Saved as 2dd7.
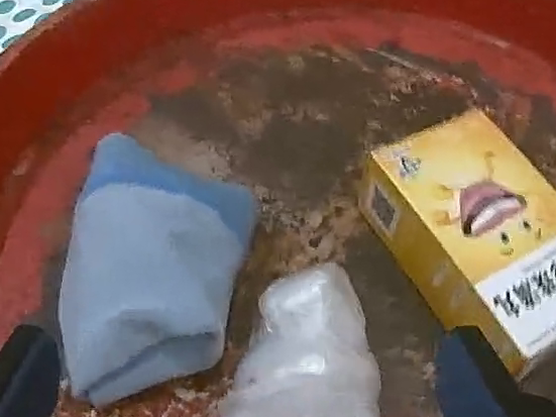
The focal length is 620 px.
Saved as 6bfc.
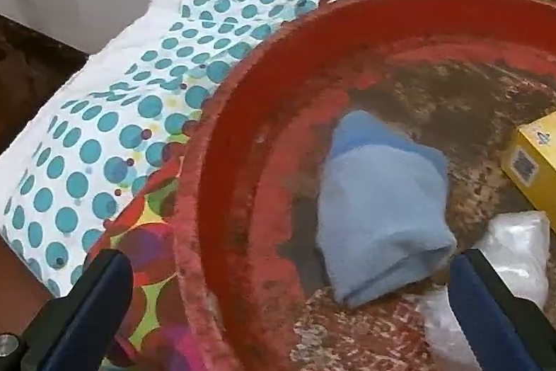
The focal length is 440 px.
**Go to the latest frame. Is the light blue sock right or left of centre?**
Right

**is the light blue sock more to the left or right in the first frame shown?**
Left

